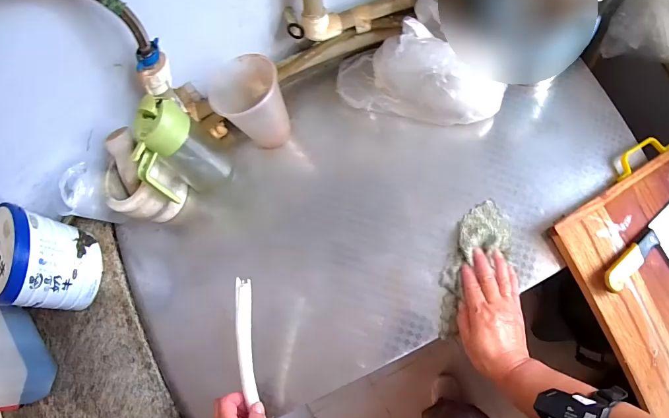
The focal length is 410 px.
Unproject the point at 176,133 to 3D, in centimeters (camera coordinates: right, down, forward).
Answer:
(-18.9, -9.0, 44.8)

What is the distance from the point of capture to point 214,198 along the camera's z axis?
618mm

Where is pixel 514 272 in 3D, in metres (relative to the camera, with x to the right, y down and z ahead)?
(0.225, 0.079, 0.471)

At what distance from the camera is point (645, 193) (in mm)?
443

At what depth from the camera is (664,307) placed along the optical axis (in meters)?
0.410

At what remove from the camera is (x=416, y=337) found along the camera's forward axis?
0.480m

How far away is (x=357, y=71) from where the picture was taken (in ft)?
1.867

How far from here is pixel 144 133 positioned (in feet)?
1.416

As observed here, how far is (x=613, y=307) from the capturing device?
0.425 meters

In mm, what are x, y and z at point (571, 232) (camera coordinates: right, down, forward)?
(297, 25, 450)

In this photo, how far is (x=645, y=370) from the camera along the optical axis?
399 mm

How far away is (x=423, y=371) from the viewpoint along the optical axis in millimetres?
1154
